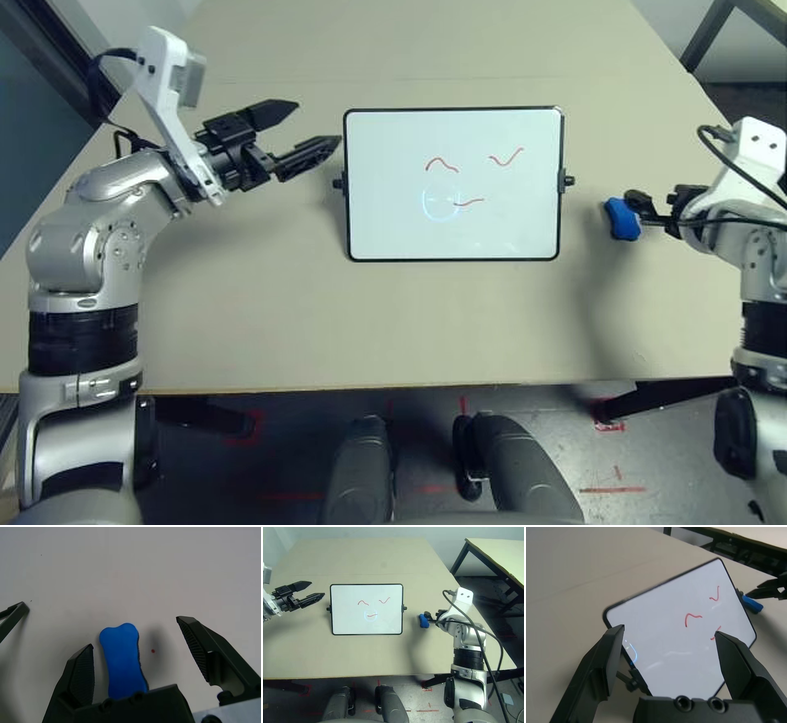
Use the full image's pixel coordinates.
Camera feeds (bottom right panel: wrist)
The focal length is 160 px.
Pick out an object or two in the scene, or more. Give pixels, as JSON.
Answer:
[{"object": "board", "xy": [660, 633]}]

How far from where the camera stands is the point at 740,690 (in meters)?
0.087

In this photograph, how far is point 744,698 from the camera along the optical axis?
86 mm

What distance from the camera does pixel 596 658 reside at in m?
0.083

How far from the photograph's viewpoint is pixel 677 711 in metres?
0.055

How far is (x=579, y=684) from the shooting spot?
6.8 centimetres
